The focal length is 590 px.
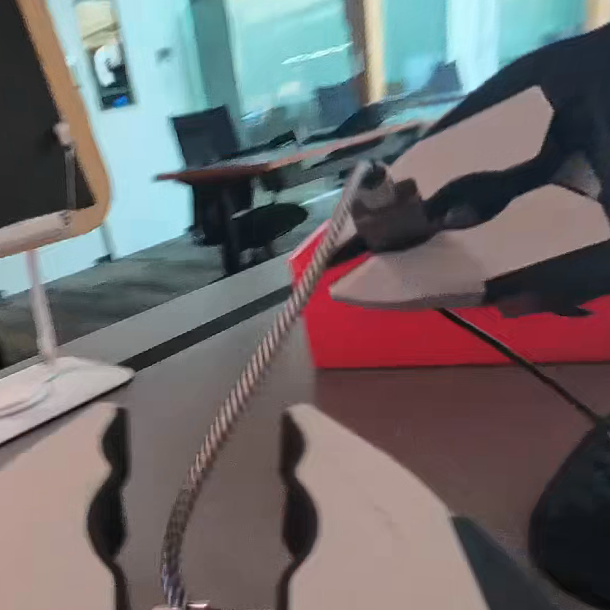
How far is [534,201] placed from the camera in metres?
0.232

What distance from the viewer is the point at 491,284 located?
223 mm

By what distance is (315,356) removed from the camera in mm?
541

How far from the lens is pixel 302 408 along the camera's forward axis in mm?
122

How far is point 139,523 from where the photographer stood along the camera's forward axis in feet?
1.108

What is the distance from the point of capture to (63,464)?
9.5 centimetres

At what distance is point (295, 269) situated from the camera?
20.90 inches

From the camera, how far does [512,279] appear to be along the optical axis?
0.222 metres
